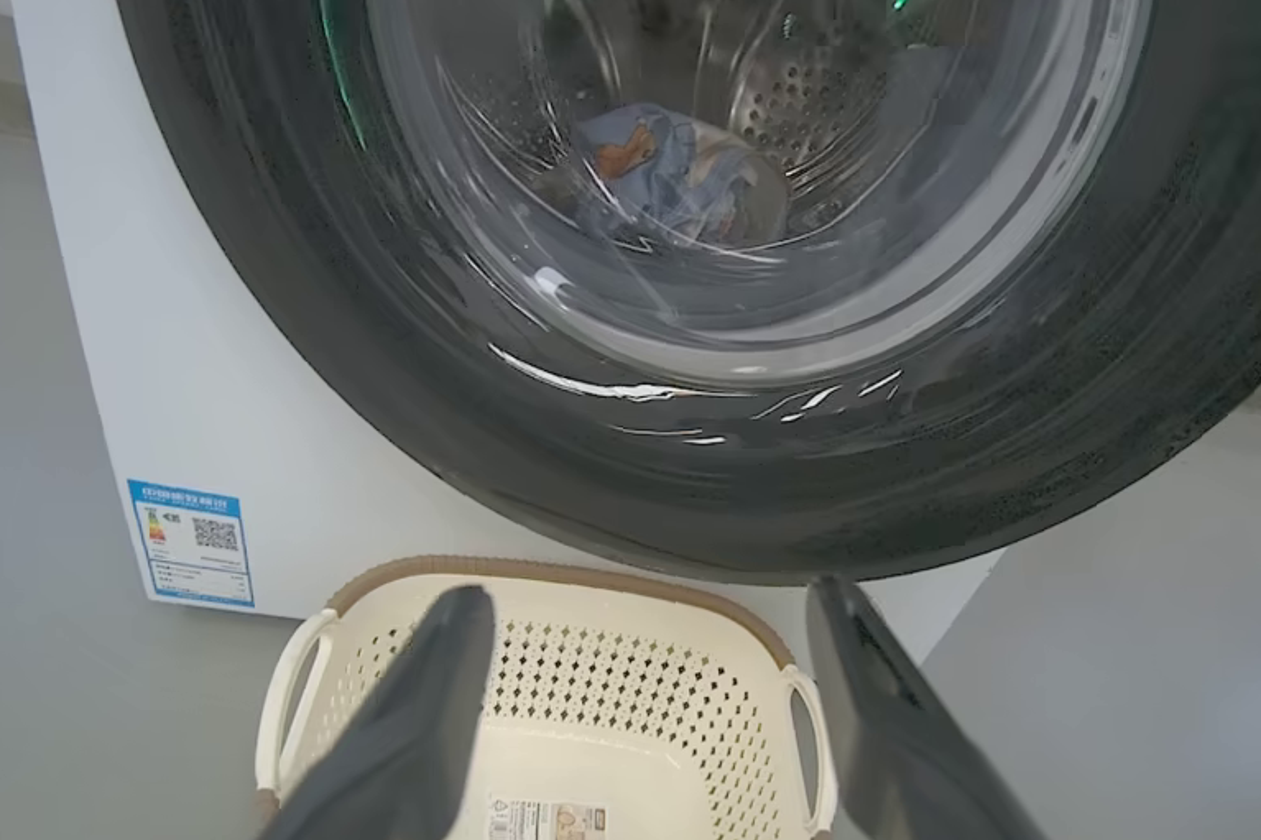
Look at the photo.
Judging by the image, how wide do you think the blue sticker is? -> ~0.068 meters
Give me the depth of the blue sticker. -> ~0.491 meters
